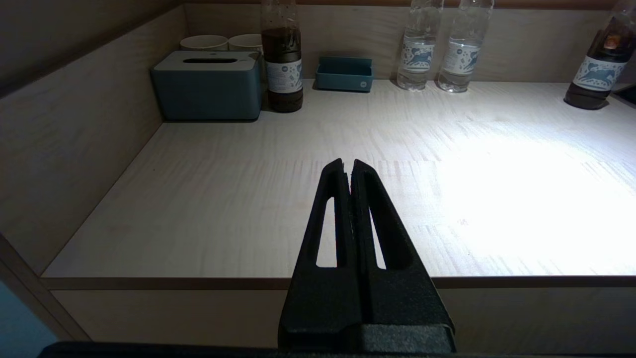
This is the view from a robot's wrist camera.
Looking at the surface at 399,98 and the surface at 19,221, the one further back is the surface at 399,98.
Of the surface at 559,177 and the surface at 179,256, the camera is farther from the surface at 559,177.
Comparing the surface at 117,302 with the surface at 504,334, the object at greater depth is the surface at 504,334.
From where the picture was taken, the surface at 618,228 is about 370 millimeters away.
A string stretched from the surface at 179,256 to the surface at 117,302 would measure 79 millimeters.
